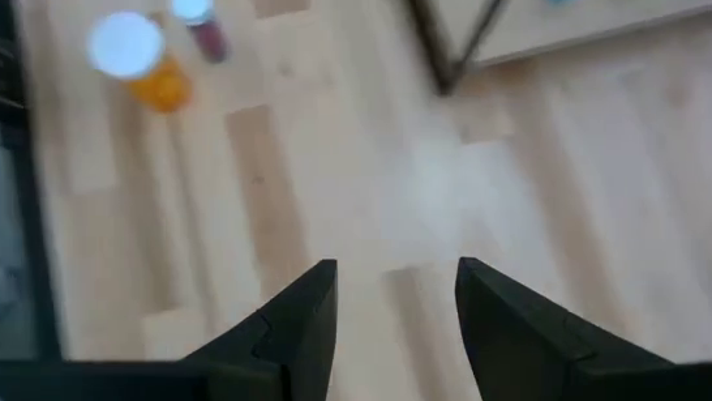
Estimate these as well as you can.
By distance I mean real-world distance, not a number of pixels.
Please compute the straight-line distance between the point at <451, 98> and the point at <653, 306>. No need to be exact.
226 mm.
I need the actual distance from the point at <511, 39> to the point at <427, 89>, not the on-screen one. No need to be exact.
73 mm.
If I drew a straight line from the point at <209, 288> to the point at <112, 133>, how long would it be? No need to be exact.
141 mm.
What's the distance to the point at <427, 89> from the camera position? No need to be exact.
344 mm.
